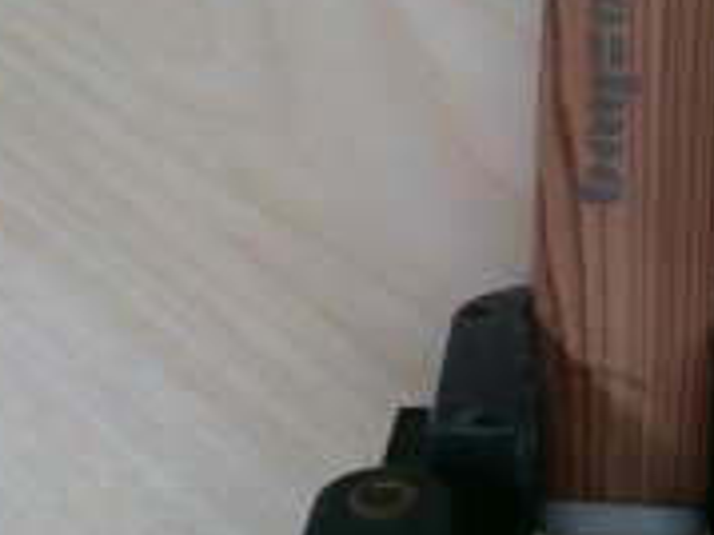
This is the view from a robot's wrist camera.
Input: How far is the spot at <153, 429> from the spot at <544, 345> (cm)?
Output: Looks like 6.0 cm.
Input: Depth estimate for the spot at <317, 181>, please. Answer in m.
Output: Looks like 0.123 m.
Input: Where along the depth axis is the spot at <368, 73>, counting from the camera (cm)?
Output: Somewhere near 12.5 cm.
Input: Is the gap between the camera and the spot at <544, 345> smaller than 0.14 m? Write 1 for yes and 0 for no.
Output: 1
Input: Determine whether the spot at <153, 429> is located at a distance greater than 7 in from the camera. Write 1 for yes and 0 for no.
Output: 0
